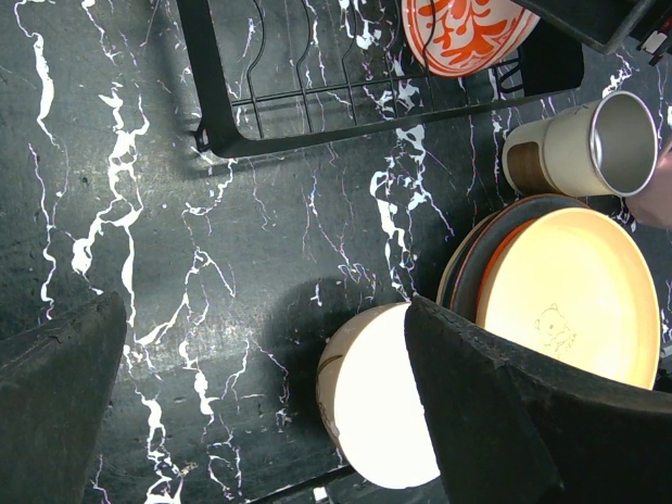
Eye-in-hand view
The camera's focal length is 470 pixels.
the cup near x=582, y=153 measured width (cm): 7
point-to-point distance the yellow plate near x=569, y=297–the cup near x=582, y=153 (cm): 12
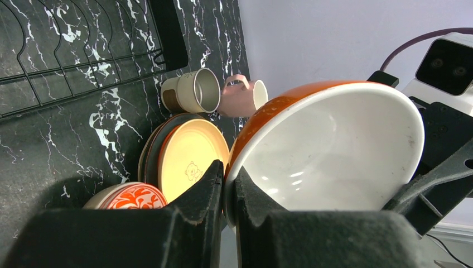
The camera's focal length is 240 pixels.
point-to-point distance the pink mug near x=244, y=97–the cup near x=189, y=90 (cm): 17
